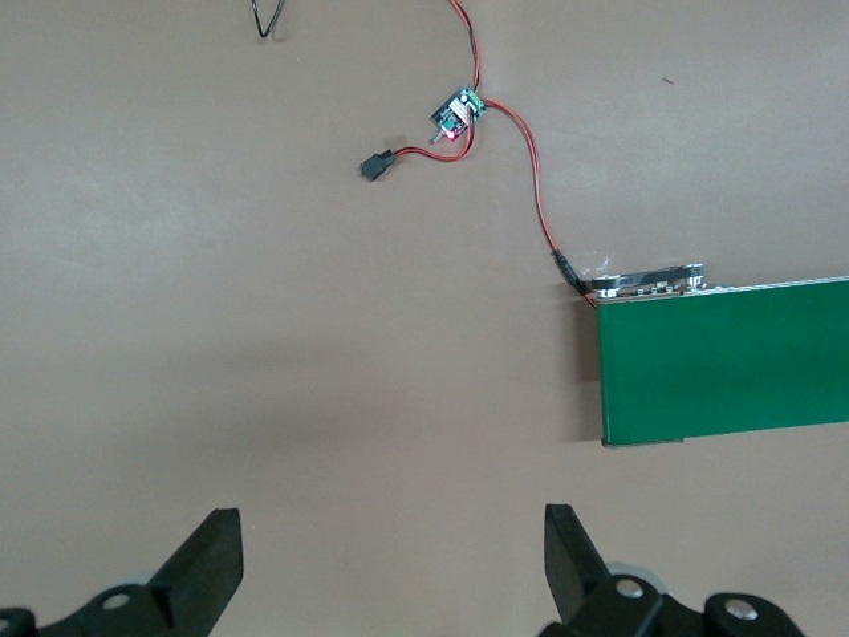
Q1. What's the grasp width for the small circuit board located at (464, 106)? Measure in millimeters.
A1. Probably around 36 mm.

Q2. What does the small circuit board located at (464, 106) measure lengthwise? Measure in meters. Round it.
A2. I'd say 0.06 m.

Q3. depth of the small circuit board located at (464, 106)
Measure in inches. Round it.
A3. I'd say 21 in.

